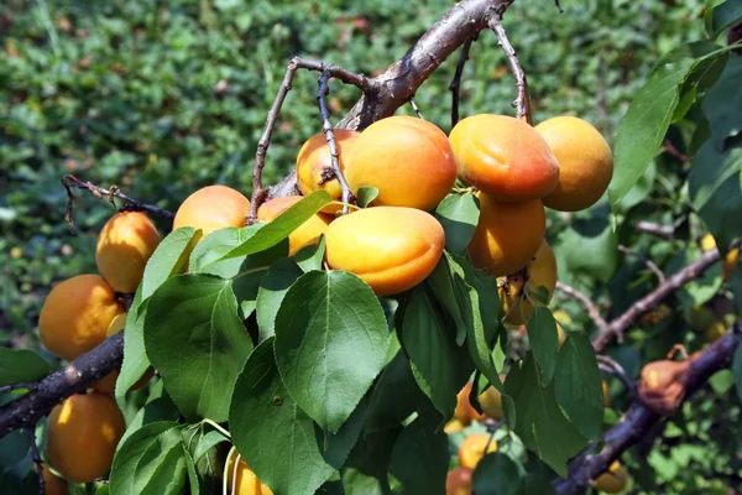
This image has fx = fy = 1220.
> How far from the camera would you say the thin twig seen at (332, 137) is?
1. 38 cm 2. 55 cm
2
> For this image, is the green leaf seen at (330, 344) less than 30 cm away from the camera?
1. No 2. Yes
1
> ok so the ripe apricot seen at (386, 246) and the point at (564, 131), which one is further away from the camera in this shot
1. the ripe apricot seen at (386, 246) 2. the point at (564, 131)
2
> Which is nearer in depth, the cluster of apricot seen at (85, 331) or the point at (434, 292)?
1. the cluster of apricot seen at (85, 331) 2. the point at (434, 292)
2
> Give me the range from the camera to the point at (4, 366).
1. 30 cm 2. 63 cm
2
> What's the depth to the point at (685, 378)?
1. 532 cm 2. 163 cm 3. 294 cm 4. 90 cm
4
> I'd like to know the distance between the cluster of apricot seen at (85, 331) and the thin twig seen at (332, 137).
1. 21 cm 2. 42 cm 3. 86 cm
1
